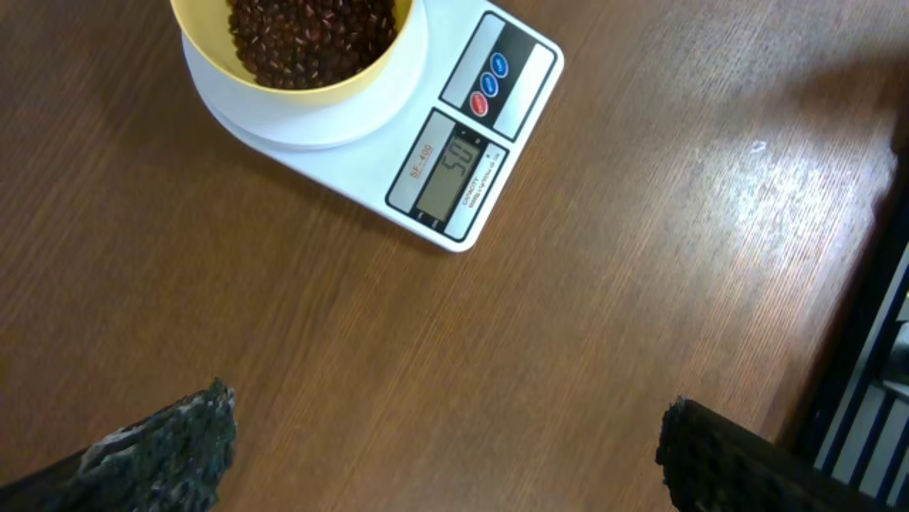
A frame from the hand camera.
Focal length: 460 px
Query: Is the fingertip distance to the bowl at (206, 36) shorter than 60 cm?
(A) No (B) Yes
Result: B
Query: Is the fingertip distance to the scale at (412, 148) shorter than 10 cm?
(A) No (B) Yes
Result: A
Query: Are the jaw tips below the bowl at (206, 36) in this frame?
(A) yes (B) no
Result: A
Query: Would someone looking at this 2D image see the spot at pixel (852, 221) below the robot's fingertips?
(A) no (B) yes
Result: A
